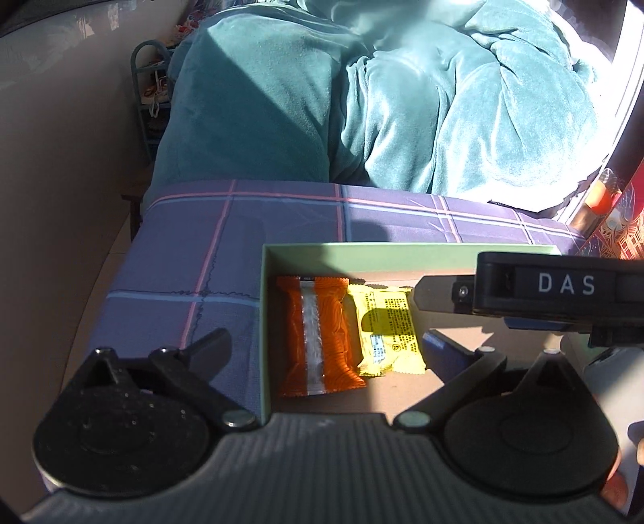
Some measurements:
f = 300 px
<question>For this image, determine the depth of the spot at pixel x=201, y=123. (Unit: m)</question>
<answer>0.406 meters</answer>
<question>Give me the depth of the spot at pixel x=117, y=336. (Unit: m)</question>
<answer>0.239 meters</answer>
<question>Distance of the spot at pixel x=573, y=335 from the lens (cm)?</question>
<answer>27.5 centimeters</answer>
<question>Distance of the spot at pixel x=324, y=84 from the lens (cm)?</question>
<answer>45.1 centimeters</answer>
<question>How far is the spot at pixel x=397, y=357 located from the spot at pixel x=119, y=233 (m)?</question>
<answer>1.119 meters</answer>
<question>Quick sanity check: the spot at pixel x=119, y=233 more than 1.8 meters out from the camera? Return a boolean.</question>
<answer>false</answer>
